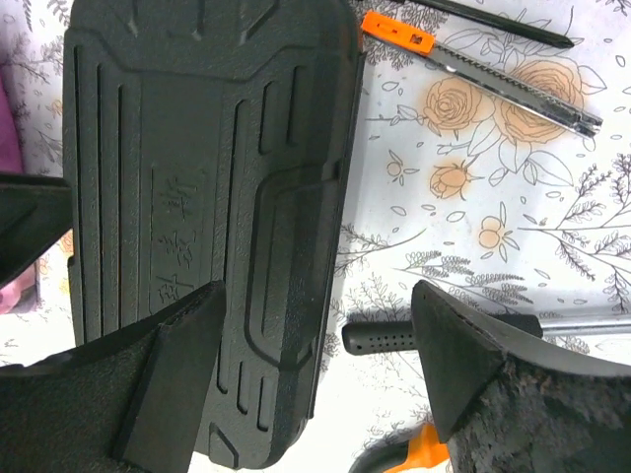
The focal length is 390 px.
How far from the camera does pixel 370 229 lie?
0.740 ft

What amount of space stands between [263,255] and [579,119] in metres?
0.163

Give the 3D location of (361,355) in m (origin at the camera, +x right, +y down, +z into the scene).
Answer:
(0.025, 0.069, 0.232)

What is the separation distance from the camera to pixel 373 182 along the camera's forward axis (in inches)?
8.63

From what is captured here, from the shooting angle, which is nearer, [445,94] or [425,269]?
[445,94]

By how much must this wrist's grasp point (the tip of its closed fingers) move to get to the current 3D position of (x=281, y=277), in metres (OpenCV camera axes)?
(-0.016, -0.002, 0.023)

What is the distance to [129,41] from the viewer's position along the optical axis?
0.555 ft

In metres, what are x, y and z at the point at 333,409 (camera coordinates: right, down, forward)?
(0.010, 0.114, 0.259)

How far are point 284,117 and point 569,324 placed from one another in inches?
7.15

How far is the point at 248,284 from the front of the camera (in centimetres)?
17.8

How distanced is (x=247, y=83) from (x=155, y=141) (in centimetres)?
5.3

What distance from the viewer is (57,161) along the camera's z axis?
0.915ft

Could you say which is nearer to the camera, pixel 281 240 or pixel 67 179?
pixel 281 240

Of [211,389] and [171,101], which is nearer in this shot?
[171,101]

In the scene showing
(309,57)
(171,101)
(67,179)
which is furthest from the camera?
(67,179)

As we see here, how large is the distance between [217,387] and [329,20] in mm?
175

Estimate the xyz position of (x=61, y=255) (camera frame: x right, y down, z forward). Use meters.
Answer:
(-0.201, 0.011, 0.298)

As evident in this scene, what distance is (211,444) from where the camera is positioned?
0.674 feet

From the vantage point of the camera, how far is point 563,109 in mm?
184

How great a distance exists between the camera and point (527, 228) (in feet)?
0.662

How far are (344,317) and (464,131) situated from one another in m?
0.128

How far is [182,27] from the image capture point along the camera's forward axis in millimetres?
160

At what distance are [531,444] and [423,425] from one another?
0.649 ft

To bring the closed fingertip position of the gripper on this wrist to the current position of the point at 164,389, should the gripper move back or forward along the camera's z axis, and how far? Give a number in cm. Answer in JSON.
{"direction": "back", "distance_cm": 5.9}

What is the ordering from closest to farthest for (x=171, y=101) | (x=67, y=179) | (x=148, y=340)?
(x=148, y=340)
(x=171, y=101)
(x=67, y=179)

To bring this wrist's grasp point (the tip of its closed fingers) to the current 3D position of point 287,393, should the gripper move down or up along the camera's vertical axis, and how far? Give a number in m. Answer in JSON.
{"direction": "down", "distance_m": 0.056}

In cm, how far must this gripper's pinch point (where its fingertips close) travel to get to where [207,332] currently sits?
4.4
